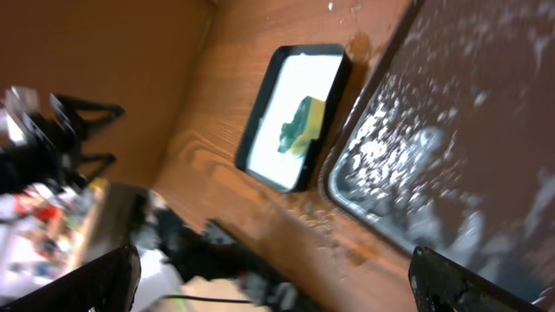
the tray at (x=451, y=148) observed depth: 34.5cm
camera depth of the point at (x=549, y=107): 29.0cm
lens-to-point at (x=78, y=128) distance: 31.9cm
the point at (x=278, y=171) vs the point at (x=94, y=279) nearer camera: The point at (x=94, y=279)
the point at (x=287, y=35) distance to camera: 63.5cm
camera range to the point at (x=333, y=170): 45.9cm
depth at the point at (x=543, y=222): 27.3cm
